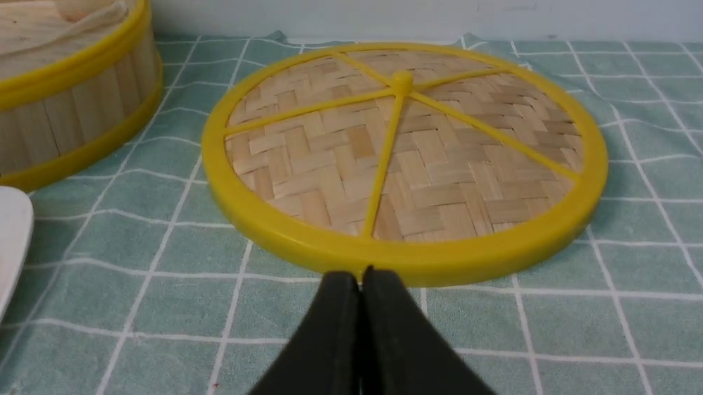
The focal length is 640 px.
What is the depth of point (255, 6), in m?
0.580
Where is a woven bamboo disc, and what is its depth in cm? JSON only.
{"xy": [411, 149], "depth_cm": 38.5}
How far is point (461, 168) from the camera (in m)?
0.371
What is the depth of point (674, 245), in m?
0.348
